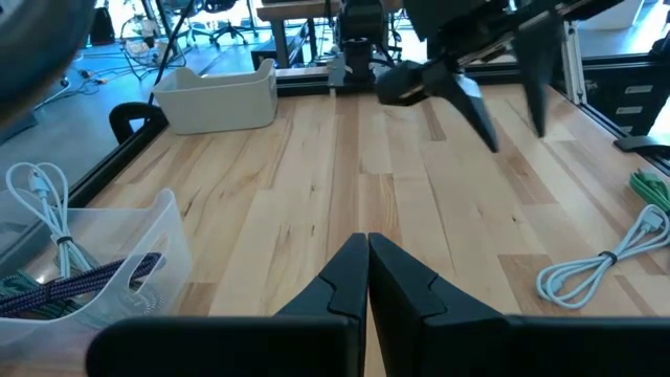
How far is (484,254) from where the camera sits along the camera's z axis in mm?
329

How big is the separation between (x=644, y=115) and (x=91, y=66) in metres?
4.838

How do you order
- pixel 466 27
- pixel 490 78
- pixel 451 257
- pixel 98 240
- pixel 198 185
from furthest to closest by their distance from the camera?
pixel 490 78, pixel 198 185, pixel 98 240, pixel 451 257, pixel 466 27

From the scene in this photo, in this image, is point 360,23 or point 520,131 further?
point 360,23

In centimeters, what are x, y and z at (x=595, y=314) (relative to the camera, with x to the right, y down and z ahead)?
(20.7, 9.9, 27.0)

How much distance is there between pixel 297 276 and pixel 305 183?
0.153 m

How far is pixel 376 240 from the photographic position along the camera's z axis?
10.0 centimetres

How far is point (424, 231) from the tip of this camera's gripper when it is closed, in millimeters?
266

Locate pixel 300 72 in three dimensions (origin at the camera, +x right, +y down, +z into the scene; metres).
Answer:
(-0.083, -0.271, 0.767)

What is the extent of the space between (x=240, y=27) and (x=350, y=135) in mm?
3923

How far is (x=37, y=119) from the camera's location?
2.934m

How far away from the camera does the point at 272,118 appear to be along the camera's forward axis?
23.60 inches

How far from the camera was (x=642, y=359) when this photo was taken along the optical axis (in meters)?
0.036

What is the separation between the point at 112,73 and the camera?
12.108 feet

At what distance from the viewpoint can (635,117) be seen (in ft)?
2.213

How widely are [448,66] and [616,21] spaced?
4.282 metres

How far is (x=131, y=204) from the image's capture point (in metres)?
0.443

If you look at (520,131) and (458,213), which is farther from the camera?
(520,131)

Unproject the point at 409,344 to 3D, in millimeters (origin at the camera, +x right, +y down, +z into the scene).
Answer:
(14, 29, 64)

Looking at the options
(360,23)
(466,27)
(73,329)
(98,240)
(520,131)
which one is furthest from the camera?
(360,23)

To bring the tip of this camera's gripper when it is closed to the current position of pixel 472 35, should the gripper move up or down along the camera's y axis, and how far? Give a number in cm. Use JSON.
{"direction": "up", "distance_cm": 14.4}

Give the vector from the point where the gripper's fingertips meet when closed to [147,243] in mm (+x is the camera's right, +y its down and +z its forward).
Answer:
(-163, 22, 162)

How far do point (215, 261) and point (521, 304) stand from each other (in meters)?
0.292

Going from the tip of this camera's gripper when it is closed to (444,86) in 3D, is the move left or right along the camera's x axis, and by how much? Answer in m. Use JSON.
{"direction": "right", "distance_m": 0.086}

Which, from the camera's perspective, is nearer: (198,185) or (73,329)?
(73,329)

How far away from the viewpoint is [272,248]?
1.180ft

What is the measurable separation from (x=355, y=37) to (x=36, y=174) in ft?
1.730
